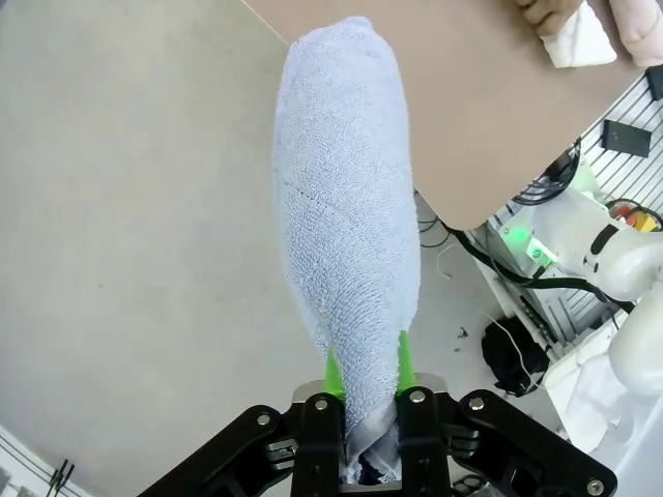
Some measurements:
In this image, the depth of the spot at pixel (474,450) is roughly 3.8 inches.
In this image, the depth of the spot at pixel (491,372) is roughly 69.8 inches.
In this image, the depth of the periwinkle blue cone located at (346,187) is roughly 5.4 inches.
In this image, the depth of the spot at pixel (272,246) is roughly 55.6 inches.
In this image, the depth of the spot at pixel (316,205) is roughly 5.5 inches.
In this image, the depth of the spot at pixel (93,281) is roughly 56.5 inches.
